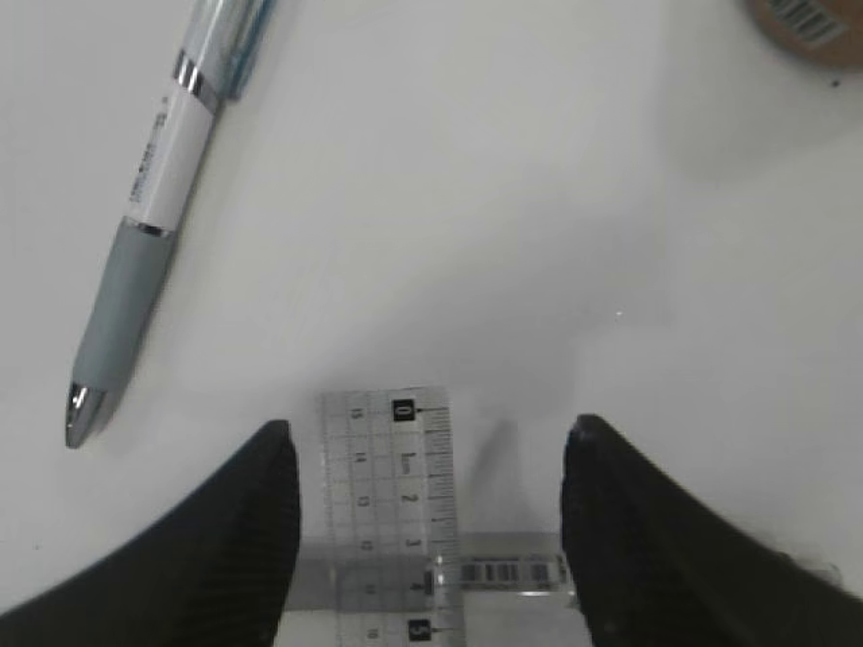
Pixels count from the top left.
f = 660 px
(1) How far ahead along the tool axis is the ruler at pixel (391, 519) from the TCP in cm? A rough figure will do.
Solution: 2
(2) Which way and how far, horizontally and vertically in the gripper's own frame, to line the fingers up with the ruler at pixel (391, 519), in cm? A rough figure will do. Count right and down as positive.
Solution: (-1, 4)
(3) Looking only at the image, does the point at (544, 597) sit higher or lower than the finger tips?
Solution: lower
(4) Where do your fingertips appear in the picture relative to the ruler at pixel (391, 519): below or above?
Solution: above
